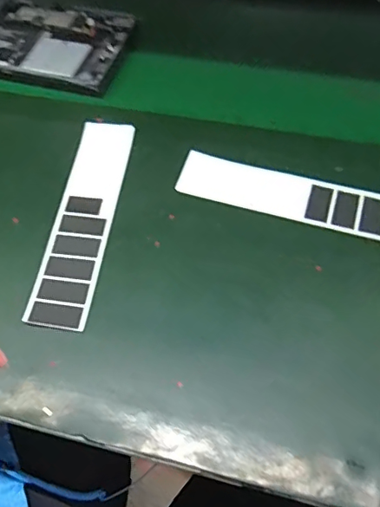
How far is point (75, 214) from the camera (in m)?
0.528
